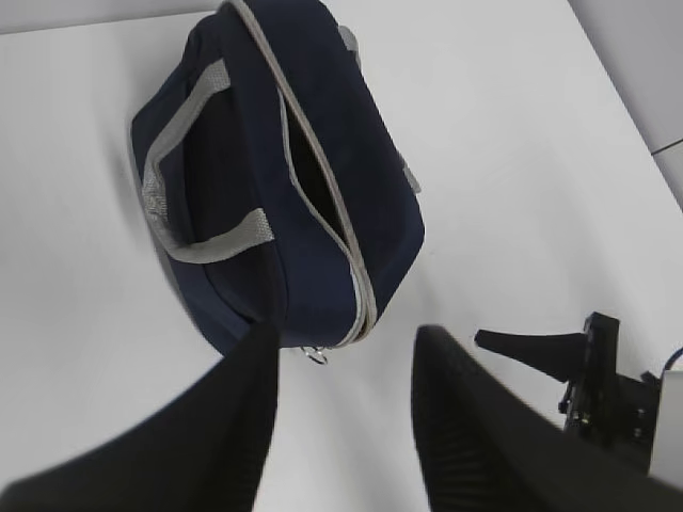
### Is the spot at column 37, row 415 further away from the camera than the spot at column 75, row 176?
No

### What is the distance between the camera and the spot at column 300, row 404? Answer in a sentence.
The spot at column 300, row 404 sits about 48.6 cm away.

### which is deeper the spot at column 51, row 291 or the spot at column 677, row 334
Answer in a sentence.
The spot at column 677, row 334, it's more distant.

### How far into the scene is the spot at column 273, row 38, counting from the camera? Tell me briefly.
Somewhere near 34.9 cm.

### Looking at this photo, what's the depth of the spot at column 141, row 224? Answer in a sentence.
The spot at column 141, row 224 sits about 48.3 cm away.

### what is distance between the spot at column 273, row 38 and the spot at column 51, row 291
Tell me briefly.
approx 28.0 cm

